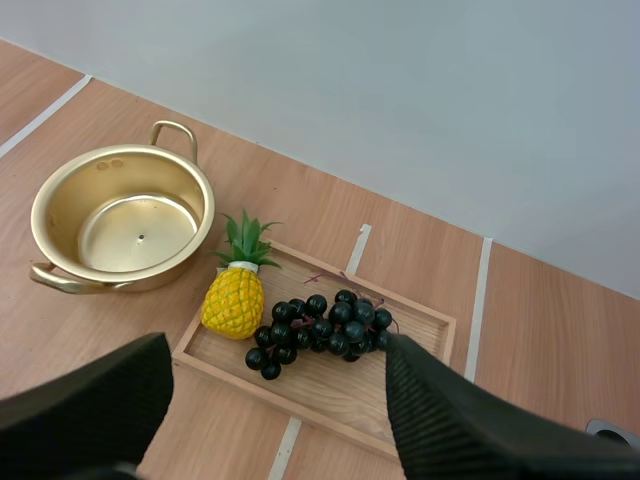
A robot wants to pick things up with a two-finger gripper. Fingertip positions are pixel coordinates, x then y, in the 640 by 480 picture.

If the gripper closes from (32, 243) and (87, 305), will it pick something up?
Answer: No

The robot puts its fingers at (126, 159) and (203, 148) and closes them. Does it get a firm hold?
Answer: No

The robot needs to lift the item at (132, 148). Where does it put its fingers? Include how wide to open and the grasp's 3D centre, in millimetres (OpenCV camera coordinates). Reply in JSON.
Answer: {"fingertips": [[139, 219], [216, 201]], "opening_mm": 84, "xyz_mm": [-158, -37, 428]}

